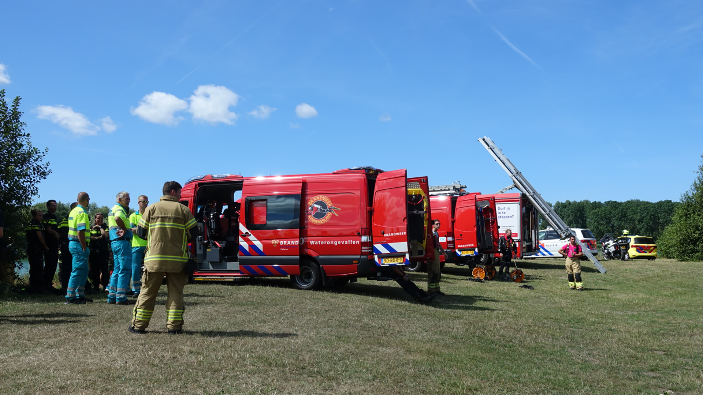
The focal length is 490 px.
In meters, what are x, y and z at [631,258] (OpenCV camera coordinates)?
(15.98, 3.46, 28.19)

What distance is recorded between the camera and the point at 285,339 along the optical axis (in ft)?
19.0

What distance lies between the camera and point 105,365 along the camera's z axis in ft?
14.1

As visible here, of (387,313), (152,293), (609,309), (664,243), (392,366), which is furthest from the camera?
(664,243)

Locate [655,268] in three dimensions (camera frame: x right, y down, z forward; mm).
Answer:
(12492, 2929, 20281)

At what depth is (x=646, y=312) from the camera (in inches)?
383

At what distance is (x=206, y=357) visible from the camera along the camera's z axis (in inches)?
185

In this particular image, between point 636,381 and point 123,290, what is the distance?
23.6 ft

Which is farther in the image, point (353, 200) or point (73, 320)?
point (353, 200)

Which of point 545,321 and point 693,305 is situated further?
point 693,305

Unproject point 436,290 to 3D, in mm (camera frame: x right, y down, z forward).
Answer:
(1877, 2055, 10875)

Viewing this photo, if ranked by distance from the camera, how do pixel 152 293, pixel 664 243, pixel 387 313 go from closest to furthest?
1. pixel 152 293
2. pixel 387 313
3. pixel 664 243

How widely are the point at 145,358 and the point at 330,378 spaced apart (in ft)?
5.65

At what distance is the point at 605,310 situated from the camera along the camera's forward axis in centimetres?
980

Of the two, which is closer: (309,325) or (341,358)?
(341,358)

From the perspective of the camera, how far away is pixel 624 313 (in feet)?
31.4

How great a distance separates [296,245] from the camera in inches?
425

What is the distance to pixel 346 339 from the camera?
597 centimetres

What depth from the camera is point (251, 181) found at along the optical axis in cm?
1155

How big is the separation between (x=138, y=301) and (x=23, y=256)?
6.57 m

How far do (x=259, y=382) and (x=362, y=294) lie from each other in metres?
6.75

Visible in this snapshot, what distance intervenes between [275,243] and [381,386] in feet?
23.2

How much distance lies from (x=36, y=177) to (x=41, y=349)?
774cm
